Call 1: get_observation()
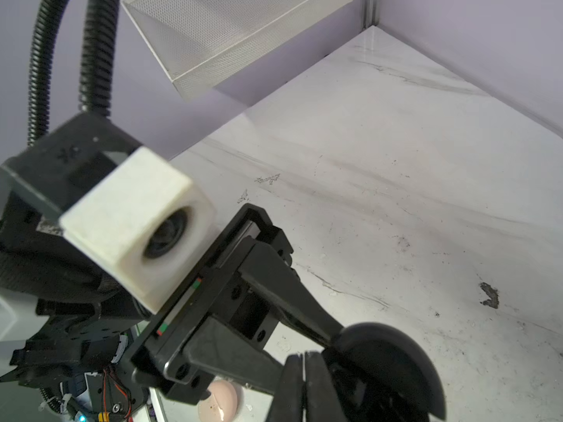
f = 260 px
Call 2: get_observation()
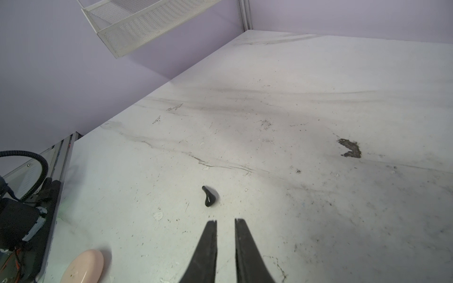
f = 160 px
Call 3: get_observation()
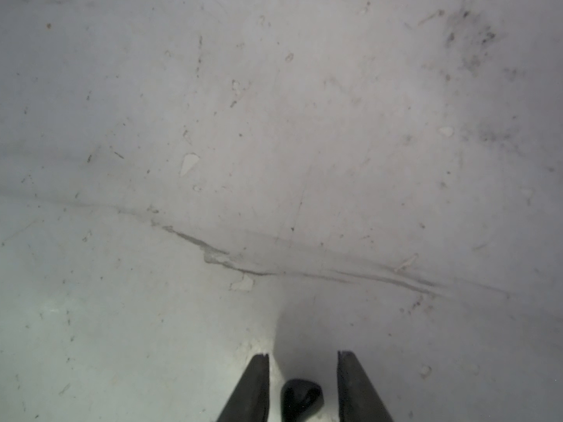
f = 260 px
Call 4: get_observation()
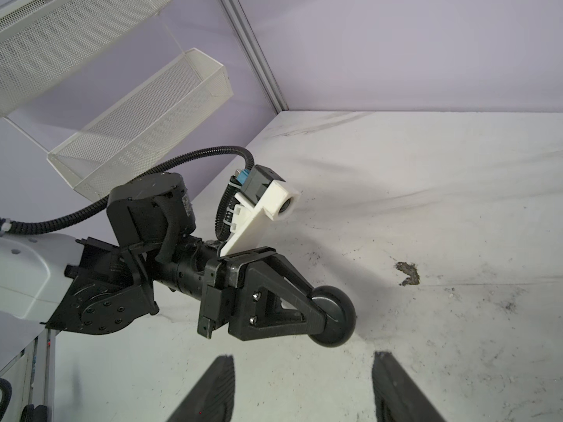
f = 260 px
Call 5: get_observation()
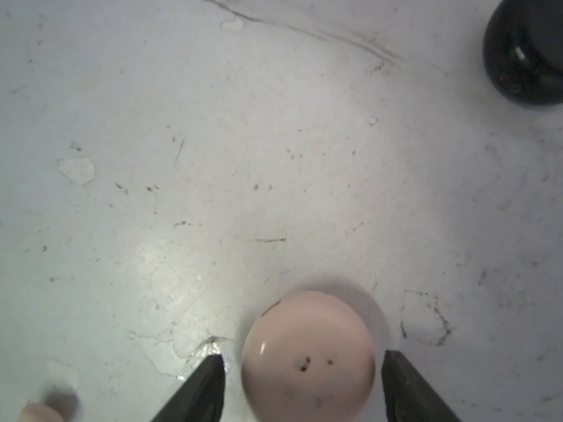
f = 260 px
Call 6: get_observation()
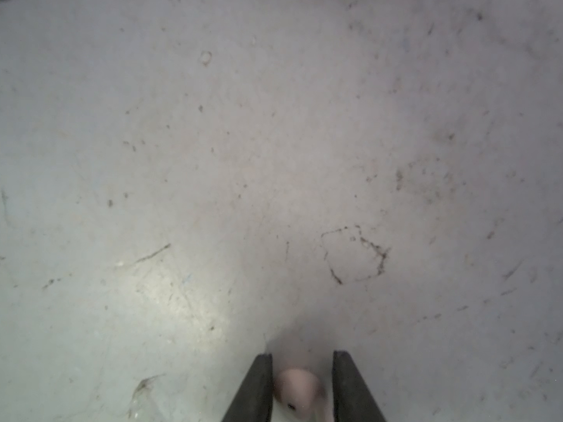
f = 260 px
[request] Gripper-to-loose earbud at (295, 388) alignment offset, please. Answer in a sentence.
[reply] To center the loose earbud at (295, 388) on the tool axis, the gripper moves 0.2 cm left and 0.6 cm down.
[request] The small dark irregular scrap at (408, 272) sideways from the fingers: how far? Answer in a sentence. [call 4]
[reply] The lateral move that lines the hand up with the small dark irregular scrap at (408, 272) is 11.7 cm right.
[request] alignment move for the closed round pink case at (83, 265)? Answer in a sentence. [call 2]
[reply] In the wrist camera view, aligning the jaws with the closed round pink case at (83, 265) takes a move of 17.7 cm left and 13.5 cm down.
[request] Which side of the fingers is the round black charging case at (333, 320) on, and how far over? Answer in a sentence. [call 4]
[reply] In the left-right direction, the round black charging case at (333, 320) is displaced from the claw by 2.6 cm right.
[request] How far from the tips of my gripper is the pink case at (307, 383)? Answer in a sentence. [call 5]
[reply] The gap from the gripper tips to the pink case at (307, 383) is around 0.6 cm.
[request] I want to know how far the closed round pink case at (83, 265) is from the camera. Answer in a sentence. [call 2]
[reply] The closed round pink case at (83, 265) sits 19.9 cm from the camera.
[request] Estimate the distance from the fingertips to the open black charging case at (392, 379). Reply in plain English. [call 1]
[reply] Distance from the fingertips to the open black charging case at (392, 379): 3.4 cm.
